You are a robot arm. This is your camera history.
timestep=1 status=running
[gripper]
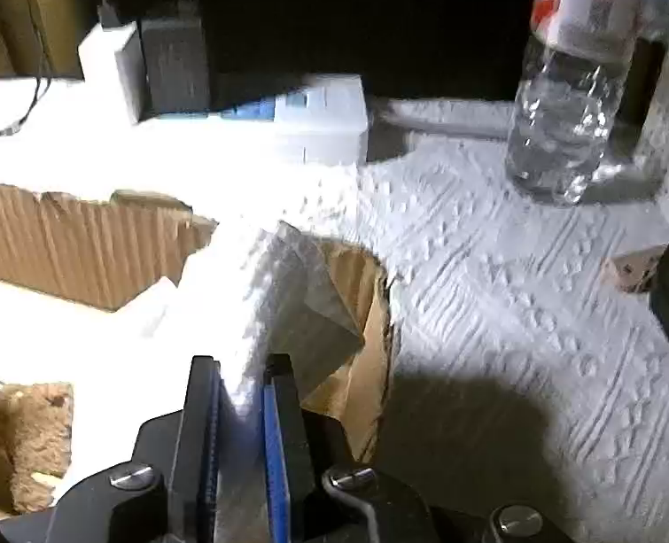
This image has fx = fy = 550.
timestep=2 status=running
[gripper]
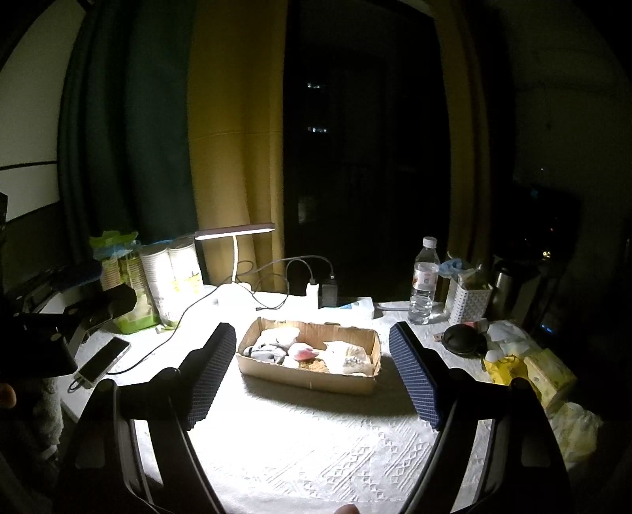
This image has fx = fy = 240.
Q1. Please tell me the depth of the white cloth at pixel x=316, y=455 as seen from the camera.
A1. 278 mm

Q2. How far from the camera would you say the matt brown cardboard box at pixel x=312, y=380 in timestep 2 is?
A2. 382 mm

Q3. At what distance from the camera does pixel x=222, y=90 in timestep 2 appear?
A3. 538 mm

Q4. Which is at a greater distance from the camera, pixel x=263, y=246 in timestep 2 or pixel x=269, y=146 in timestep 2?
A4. pixel x=263, y=246 in timestep 2

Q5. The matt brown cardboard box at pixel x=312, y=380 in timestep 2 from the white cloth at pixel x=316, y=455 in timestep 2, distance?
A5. 136 mm

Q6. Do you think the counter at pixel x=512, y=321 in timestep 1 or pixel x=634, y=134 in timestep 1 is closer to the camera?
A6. the counter at pixel x=512, y=321 in timestep 1

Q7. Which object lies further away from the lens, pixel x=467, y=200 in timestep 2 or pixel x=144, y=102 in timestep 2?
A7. pixel x=467, y=200 in timestep 2

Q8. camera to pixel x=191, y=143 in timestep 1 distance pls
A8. 326 mm

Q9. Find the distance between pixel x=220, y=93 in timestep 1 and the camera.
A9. 343 mm

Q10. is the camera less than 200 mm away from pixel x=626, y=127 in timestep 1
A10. no

